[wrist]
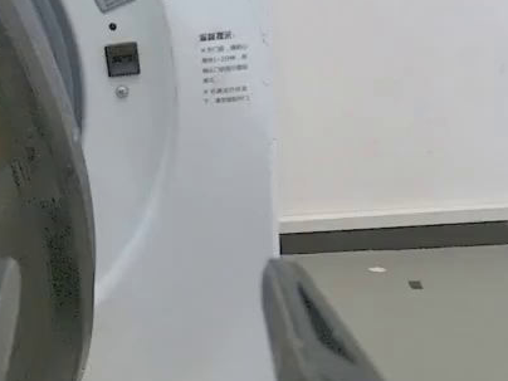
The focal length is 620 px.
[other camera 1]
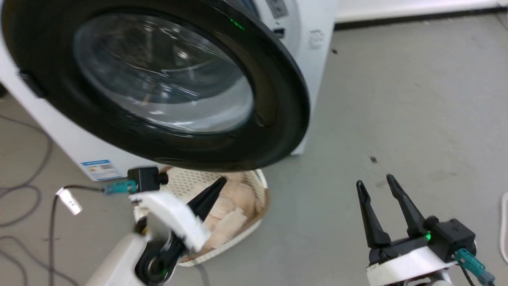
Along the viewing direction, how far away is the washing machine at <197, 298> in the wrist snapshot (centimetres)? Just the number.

49.3

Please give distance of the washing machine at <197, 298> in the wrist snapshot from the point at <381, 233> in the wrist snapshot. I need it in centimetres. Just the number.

63.1

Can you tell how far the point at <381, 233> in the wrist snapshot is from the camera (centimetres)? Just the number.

107.2

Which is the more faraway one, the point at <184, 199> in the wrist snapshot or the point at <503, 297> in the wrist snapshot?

point at <503, 297> in the wrist snapshot

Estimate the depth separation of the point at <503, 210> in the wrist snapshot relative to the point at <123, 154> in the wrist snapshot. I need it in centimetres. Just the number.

60.5

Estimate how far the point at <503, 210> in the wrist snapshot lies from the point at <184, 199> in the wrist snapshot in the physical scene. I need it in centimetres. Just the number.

74.9

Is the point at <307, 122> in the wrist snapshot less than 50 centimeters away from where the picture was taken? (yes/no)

no

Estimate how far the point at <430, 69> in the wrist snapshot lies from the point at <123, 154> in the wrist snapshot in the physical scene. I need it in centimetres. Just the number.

62.7

